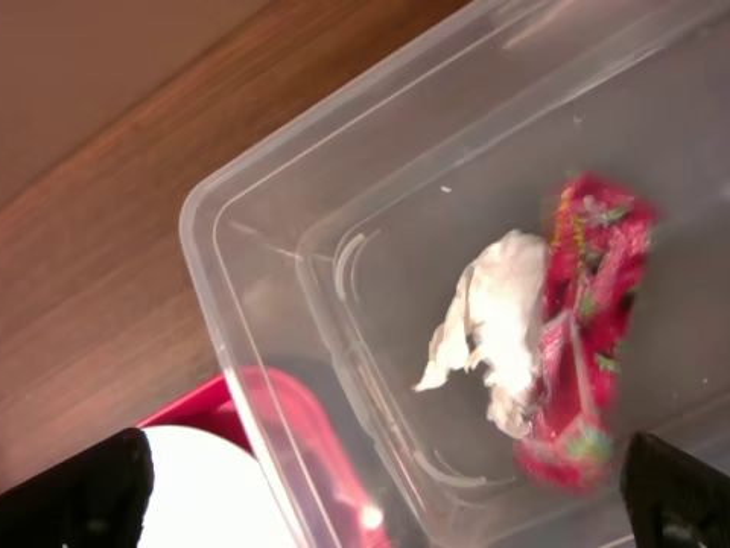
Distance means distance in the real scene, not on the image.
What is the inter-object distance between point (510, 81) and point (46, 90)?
0.909 feet

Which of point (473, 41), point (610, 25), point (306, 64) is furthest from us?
point (306, 64)

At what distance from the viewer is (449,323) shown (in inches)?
9.31

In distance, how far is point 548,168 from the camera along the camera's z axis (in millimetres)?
255

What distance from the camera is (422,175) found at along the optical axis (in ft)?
0.89

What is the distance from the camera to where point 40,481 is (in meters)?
0.07

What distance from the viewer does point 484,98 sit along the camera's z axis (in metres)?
0.23

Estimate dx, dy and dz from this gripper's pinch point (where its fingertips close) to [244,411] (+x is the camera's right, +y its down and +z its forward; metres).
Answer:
(-0.047, 0.015, 0.084)

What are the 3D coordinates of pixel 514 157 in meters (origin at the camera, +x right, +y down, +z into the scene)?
(0.081, -0.062, 0.261)

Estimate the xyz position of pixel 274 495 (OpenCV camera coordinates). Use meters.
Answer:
(-0.031, 0.077, 0.172)

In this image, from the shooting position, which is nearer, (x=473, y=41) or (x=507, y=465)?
(x=473, y=41)

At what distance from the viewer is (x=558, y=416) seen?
21.3 centimetres

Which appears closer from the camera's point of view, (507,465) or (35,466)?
(507,465)

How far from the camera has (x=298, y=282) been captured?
10.73 inches

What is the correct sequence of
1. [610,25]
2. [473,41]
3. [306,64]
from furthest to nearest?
[306,64] > [610,25] > [473,41]

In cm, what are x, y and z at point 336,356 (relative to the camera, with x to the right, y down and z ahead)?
(-1.5, 4.6, 27.2)

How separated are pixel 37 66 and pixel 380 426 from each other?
28.5 centimetres

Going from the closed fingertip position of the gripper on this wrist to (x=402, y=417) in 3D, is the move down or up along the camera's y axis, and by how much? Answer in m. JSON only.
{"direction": "down", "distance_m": 0.042}

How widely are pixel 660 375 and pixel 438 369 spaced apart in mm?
106

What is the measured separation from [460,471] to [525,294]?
0.10m

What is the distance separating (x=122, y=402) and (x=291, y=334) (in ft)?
0.50

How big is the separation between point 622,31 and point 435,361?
18.7 centimetres

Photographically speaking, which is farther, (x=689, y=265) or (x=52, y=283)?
(x=52, y=283)

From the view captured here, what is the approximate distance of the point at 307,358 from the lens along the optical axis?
0.844 ft

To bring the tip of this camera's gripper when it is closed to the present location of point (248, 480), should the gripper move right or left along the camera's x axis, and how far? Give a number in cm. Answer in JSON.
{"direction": "left", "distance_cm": 6.7}

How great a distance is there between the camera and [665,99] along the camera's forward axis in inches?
9.51

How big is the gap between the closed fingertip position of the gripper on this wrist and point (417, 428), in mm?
173
